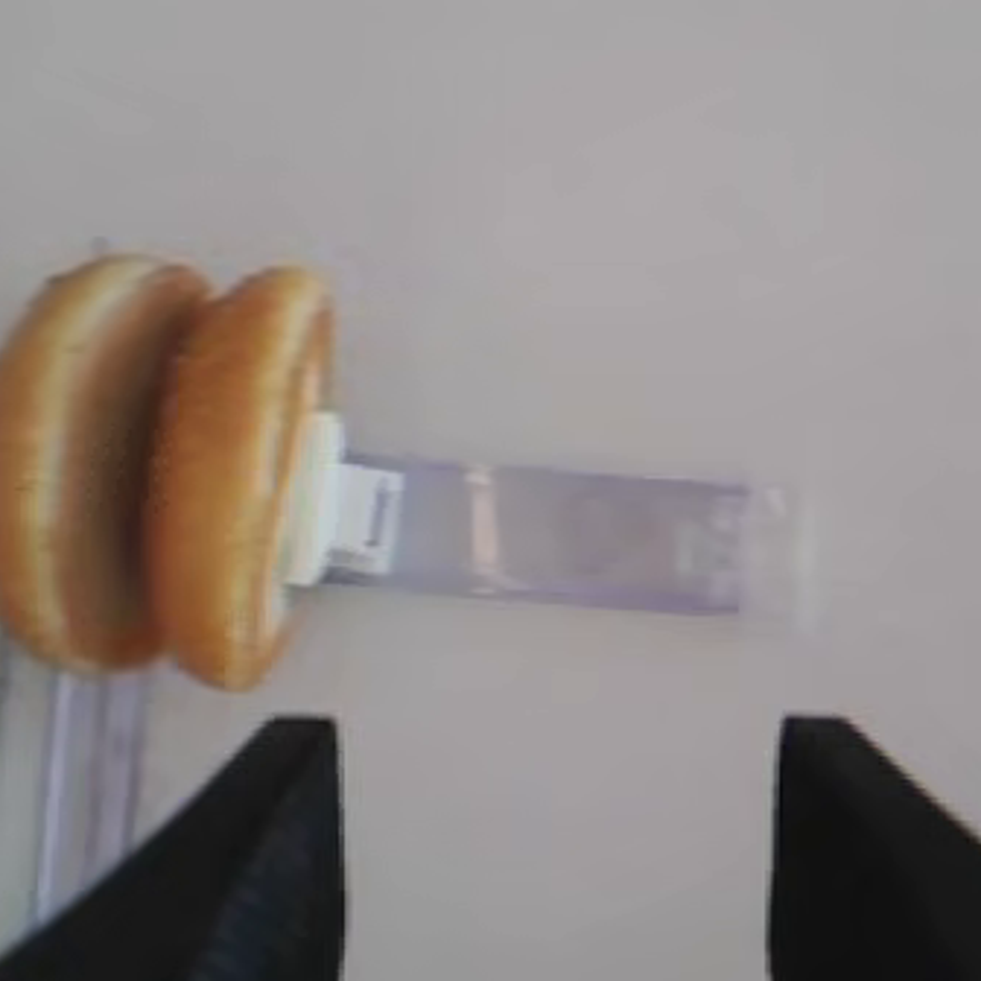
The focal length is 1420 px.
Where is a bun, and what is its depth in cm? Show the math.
Location: (62, 424)
Opposite edges: (48, 659), (103, 257)
Apparent size = √((103 − 48)² + (659 − 257)²) = 406 px
True size ≈ 8.2 cm
Depth = focal length × true size / apparent size = 1420 × 8.2 / 406 = 28.7 cm
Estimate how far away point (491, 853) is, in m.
0.351
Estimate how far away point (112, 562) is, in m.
0.294
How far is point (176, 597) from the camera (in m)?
0.277
